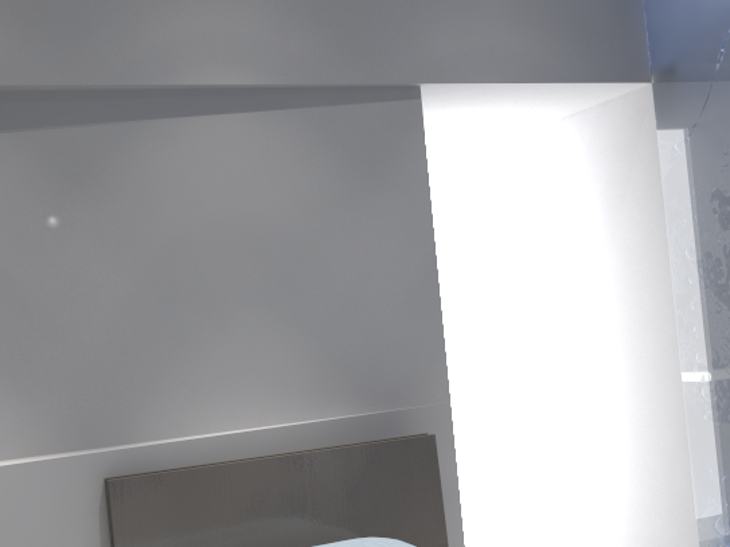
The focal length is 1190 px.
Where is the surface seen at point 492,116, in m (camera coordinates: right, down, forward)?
(0.53, -0.65, 4.91)

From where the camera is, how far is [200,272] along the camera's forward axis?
12.5 ft

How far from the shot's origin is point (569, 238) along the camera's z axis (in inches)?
202

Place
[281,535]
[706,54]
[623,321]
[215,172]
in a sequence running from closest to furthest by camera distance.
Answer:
[281,535]
[215,172]
[706,54]
[623,321]

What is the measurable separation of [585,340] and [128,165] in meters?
2.21

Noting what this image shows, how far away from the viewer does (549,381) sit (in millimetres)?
5397

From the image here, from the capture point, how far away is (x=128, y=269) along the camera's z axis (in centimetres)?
375

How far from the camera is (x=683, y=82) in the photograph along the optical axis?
13.9ft

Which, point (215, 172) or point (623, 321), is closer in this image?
point (215, 172)

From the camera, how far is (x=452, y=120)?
4.92m

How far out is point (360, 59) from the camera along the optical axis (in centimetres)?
402

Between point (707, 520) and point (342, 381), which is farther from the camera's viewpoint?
point (707, 520)

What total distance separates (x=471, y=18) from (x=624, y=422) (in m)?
1.78

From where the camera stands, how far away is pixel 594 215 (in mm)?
4925

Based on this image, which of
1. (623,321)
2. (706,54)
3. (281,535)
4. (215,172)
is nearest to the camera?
(281,535)

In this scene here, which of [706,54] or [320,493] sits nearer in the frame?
[320,493]

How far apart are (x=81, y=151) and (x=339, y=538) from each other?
143 cm

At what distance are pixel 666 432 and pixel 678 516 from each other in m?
0.33

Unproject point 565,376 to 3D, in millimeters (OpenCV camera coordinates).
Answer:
(892, 461, 5257)

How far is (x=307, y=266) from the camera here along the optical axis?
155 inches

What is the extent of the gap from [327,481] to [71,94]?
1424 millimetres

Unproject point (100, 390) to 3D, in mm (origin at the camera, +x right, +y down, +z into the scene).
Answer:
(-806, 358, 3689)

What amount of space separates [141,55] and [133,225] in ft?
1.72
